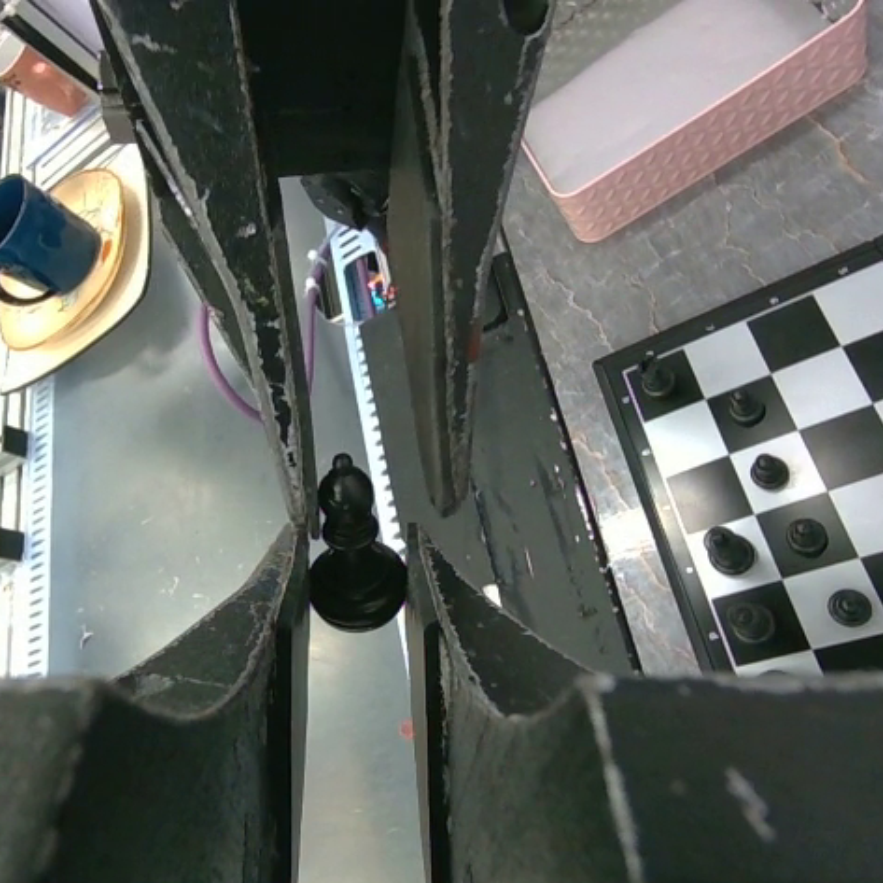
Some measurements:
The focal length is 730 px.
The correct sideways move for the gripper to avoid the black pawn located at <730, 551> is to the left.
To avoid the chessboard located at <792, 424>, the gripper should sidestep left.
